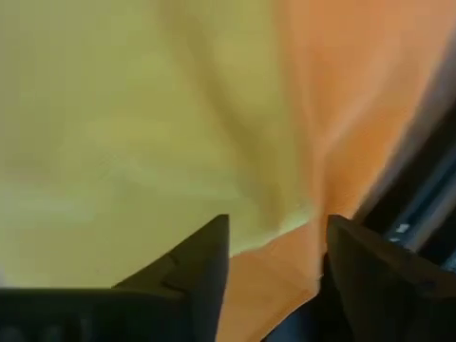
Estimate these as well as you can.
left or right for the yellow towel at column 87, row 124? left
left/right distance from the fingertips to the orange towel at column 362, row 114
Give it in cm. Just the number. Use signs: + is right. +4.5
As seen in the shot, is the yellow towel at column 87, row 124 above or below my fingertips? above
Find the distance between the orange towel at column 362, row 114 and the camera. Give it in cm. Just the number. 15.1
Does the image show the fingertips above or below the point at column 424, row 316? above
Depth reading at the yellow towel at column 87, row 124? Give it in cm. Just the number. 14.0
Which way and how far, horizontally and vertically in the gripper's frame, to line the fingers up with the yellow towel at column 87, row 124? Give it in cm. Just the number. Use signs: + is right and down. [-8.4, -2.7]
